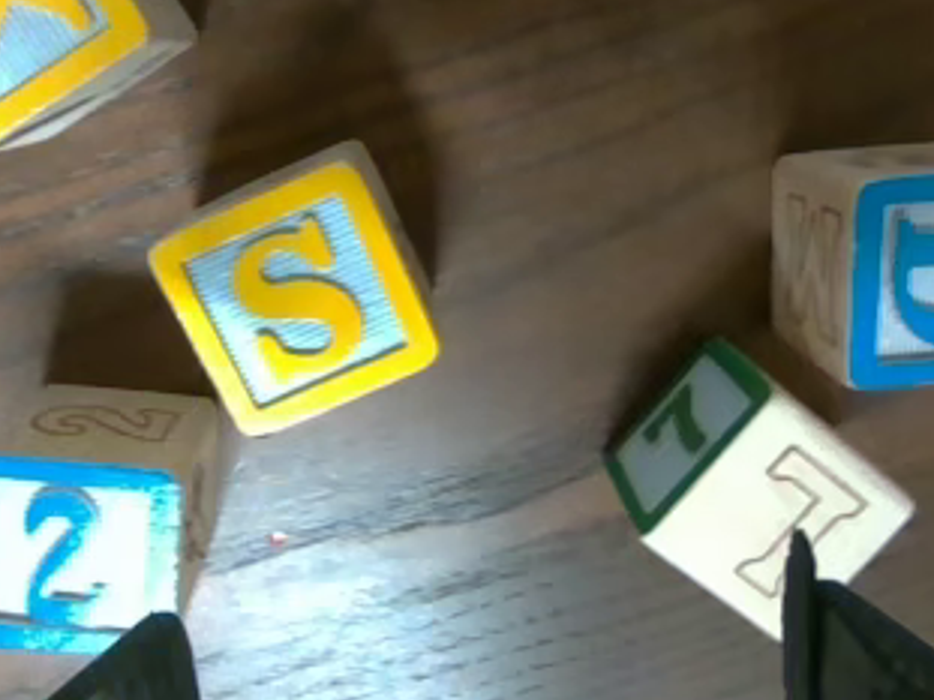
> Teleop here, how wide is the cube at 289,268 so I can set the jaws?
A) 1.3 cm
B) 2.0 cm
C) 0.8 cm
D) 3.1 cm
D)
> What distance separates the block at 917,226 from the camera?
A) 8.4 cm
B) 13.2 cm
B)
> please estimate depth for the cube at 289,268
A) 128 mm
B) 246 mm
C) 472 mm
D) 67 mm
A)
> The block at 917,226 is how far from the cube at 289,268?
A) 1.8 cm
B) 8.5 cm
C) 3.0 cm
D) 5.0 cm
B)
